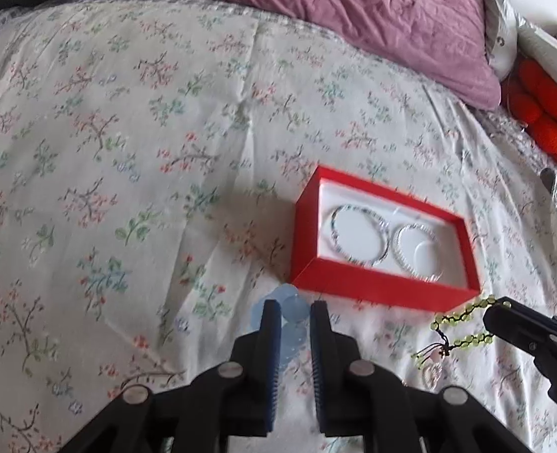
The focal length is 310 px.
Operator: Can you tell how far the surface at 417,23 is from the camera in inches? Number only.
Robot: 20.7
Operator: Give me the range from the camera to the surface at 312,110. Give it in inches. Number only.
Robot: 14.4
Operator: What's the depth of the surface at 427,188 in this frame in inches? Number only.
Robot: 14.6
Operator: When you look at this photo, can you tell me which of the two, the surface at 56,228 or the surface at 83,102, is positioned farther away from the camera that took it?
Robot: surface at 83,102
Operator: Quick check: how far is the surface at 427,188 from the surface at 83,102 in inches? Number only.
Robot: 17.5
Operator: How far is it from the surface at 56,228 over to the surface at 381,290 in inches? Number only.
Robot: 11.0
Operator: How far away from the viewer does the surface at 381,290 sit in inches? Number only.
Robot: 9.6
